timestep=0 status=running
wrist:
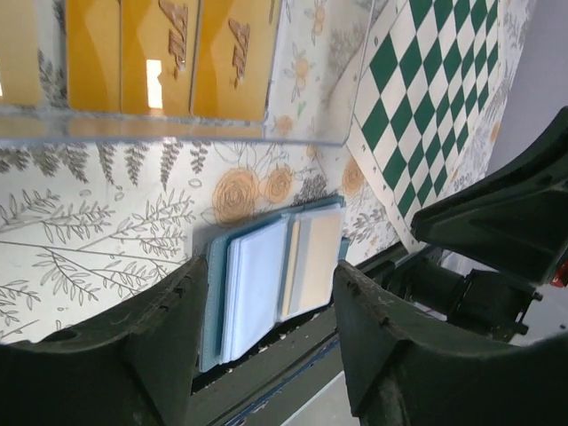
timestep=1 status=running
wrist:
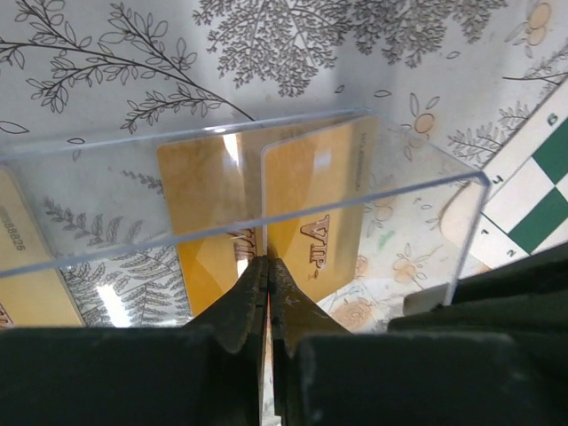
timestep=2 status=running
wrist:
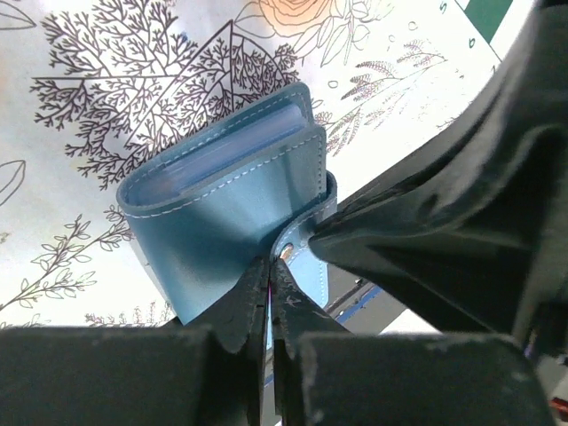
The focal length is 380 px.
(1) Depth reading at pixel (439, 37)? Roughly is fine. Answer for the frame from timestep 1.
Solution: 6 inches
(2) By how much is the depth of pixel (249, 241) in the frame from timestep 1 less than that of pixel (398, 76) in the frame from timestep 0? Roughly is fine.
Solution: 8 inches
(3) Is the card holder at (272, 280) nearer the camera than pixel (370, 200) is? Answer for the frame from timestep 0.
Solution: yes
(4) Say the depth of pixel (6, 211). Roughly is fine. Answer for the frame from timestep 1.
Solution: 5 inches
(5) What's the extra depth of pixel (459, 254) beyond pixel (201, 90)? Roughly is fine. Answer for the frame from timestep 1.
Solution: 4 inches
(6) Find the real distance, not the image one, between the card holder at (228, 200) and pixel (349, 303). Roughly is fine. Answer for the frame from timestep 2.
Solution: 6 inches
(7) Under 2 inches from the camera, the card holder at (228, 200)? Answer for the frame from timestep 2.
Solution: no
